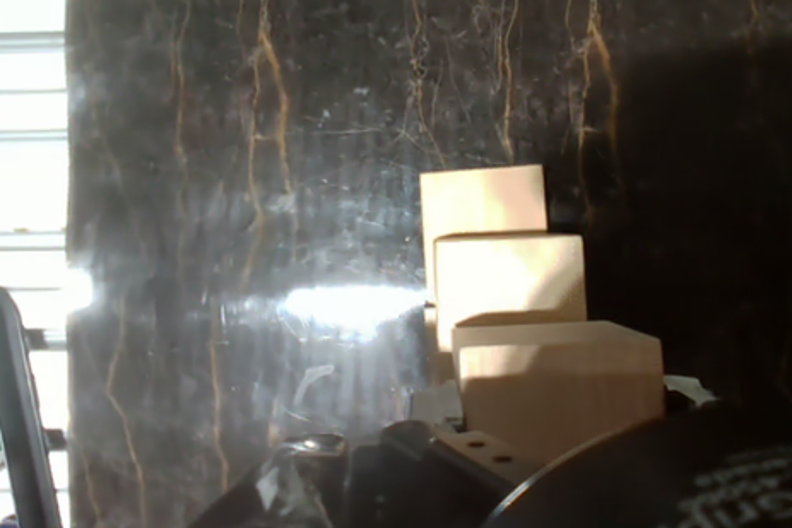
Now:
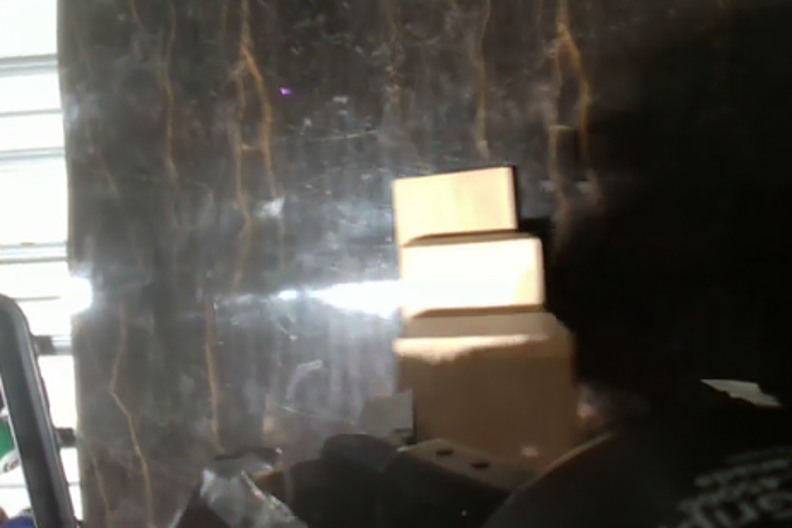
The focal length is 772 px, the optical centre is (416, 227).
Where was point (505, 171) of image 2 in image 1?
[537, 169]
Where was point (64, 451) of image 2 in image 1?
[53, 455]
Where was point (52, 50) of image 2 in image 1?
[58, 27]
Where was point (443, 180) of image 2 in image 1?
[473, 175]
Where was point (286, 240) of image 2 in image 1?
[299, 236]
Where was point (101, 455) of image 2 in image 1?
[93, 459]
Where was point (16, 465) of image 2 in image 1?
[1, 468]
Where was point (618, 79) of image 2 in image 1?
[649, 82]
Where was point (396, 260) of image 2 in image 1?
[416, 260]
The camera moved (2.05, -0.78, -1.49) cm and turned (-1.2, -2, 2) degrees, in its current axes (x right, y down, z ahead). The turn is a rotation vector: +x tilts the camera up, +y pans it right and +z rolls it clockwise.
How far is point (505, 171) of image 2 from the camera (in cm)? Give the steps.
Same point in image 1: (537, 169)
Lens distortion: small
Corrected for the turn = (537, 169) rotated by (1.2, 2, -2) degrees = (563, 148)
Disparity in x = 563 - 505 = 58 px
Pixels from centre = 563 - 416 = 147 px
Depth = (focal length × move right - pixels from centre × move ahead) / disparity = (772 × 2.05 - 147 × (-1.49)) / 58 = (1582.6 - (-219.03)) / 58 = 1801.63 / 58 = 31.1 cm
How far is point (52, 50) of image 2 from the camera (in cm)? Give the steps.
Same point in image 1: (58, 27)
Lens distortion: small
Corrected for the turn = (58, 27) rotated by (1.2, 2, -2) degrees = (81, 25)
Disparity in x = 81 - 52 = 29 px
Pixels from centre = 81 - 416 = -335 px
Depth = (focal length × move right - pixels from centre × move ahead) / disparity = (772 × 2.05 - (-335) × (-1.49)) / 29 = (1582.6 - 499.15) / 29 = 1083.45 / 29 = 37.4 cm
